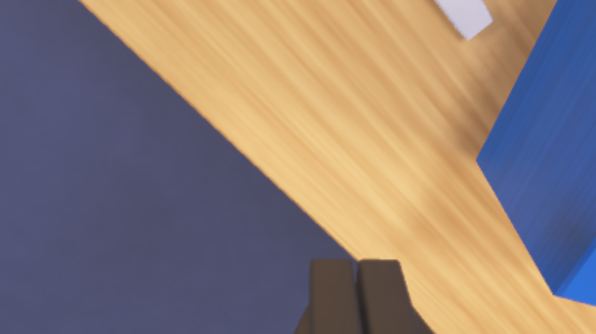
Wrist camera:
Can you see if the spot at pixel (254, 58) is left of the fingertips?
Yes.
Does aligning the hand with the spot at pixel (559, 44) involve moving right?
Yes.
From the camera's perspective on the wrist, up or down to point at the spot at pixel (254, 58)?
Up.
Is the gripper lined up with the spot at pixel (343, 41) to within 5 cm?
Yes.
